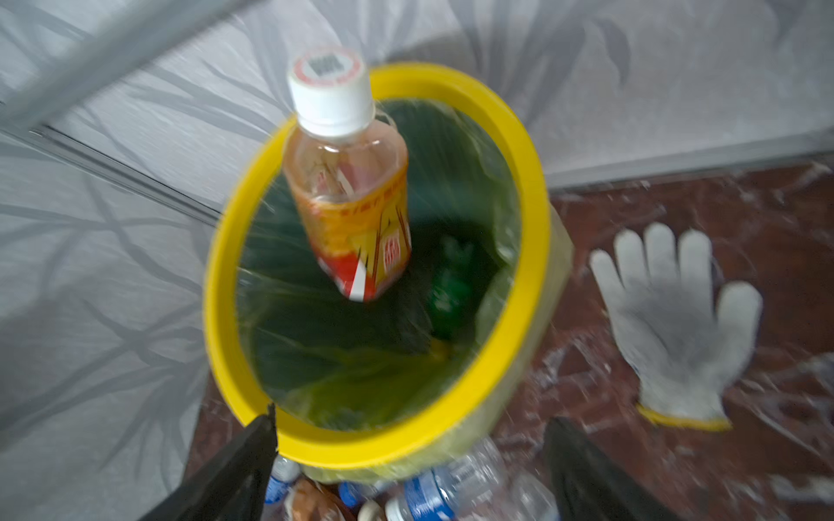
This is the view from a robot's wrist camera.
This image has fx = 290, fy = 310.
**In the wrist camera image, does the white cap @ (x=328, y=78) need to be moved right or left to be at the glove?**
right

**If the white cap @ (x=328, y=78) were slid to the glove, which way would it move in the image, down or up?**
down

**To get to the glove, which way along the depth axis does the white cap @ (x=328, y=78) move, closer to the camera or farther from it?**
farther

